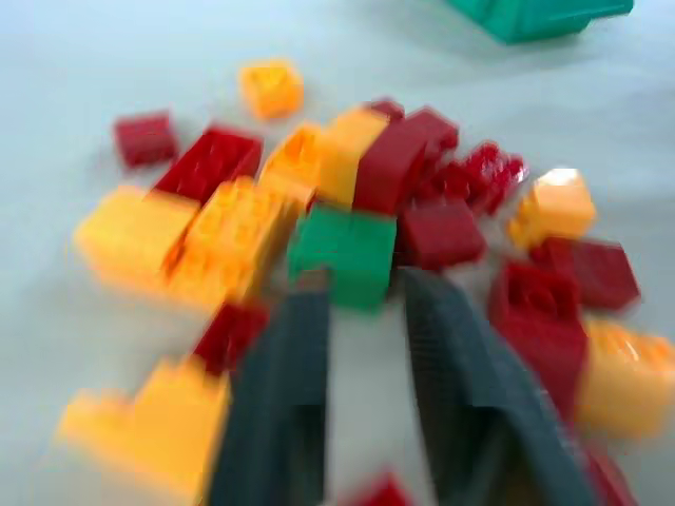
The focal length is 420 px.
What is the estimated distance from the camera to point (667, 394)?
0.131 m

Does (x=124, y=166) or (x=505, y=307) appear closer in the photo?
(x=505, y=307)

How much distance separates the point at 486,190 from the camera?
19.9 cm

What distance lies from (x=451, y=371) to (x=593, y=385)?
0.100 m

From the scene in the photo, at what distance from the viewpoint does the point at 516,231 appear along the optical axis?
0.644 ft

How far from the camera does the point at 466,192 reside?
0.651ft

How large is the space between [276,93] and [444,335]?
20.7 cm

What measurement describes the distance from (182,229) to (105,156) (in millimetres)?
90

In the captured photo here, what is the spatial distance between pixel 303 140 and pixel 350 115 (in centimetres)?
3.1

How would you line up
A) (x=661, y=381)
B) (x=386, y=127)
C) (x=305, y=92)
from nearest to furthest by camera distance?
(x=661, y=381) < (x=386, y=127) < (x=305, y=92)

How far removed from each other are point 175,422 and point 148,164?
5.61 inches

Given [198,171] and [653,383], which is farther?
[198,171]

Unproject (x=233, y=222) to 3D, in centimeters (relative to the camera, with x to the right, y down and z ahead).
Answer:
(-4.1, -1.2, 16.3)

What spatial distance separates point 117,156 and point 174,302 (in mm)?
100

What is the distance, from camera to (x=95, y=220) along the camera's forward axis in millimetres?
158

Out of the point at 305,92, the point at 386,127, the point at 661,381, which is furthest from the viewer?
the point at 305,92

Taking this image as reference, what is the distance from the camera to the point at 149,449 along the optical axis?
112mm

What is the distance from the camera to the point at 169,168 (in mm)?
212

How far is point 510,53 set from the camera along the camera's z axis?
322mm

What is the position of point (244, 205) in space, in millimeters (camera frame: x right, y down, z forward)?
(-38, -20, 170)

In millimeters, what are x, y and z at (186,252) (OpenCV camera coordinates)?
(-59, -1, 162)

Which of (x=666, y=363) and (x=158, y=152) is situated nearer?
(x=666, y=363)

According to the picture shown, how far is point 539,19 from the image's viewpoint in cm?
32.6
